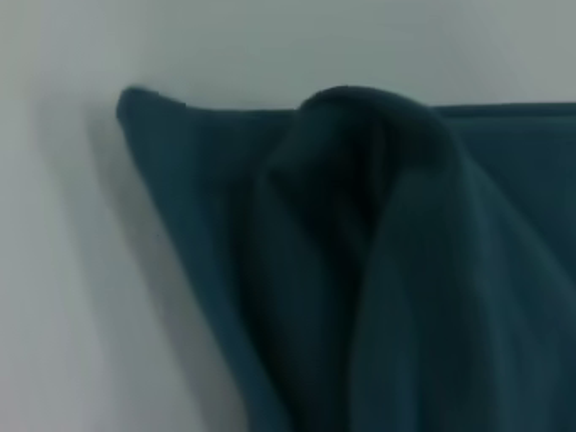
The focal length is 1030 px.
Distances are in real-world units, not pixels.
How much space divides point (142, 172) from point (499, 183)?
10.2 centimetres

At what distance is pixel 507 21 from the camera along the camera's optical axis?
1.068 feet

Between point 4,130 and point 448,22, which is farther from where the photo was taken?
point 448,22

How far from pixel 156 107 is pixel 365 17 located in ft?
0.27

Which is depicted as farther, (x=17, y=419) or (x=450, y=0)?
(x=450, y=0)

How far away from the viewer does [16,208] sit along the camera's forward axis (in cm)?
22.3

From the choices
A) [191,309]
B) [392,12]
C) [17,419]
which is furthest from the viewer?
[392,12]

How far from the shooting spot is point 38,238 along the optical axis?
0.22 meters

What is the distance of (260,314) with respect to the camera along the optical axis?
23.2cm

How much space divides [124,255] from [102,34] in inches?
2.45

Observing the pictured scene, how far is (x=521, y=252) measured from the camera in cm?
26.7

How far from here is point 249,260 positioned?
23.7 centimetres

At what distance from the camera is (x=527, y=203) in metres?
0.29

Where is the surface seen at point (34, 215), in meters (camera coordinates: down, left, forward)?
(0.000, 0.056, 0.224)

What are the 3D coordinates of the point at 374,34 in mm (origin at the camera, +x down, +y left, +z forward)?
(-52, -25, 298)

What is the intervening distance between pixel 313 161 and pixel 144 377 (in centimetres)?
6.7

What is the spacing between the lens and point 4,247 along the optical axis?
0.713 feet

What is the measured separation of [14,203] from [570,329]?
0.14 meters

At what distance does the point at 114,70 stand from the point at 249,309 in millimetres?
70

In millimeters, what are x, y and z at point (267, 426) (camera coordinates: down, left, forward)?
(44, 4, 219)

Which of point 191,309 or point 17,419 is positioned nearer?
point 17,419

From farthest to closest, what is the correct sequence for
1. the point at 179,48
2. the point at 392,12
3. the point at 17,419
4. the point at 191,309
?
the point at 392,12
the point at 179,48
the point at 191,309
the point at 17,419

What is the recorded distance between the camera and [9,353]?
0.678 feet
